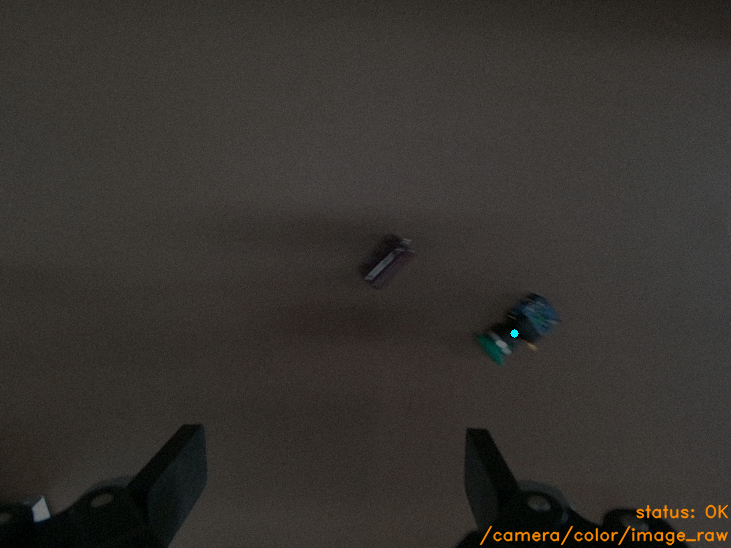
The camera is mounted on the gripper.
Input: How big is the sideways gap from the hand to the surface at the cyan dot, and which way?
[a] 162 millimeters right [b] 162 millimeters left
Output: [a] 162 millimeters right
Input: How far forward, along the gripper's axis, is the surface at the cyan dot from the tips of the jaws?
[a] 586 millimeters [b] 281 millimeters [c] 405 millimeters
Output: [b] 281 millimeters
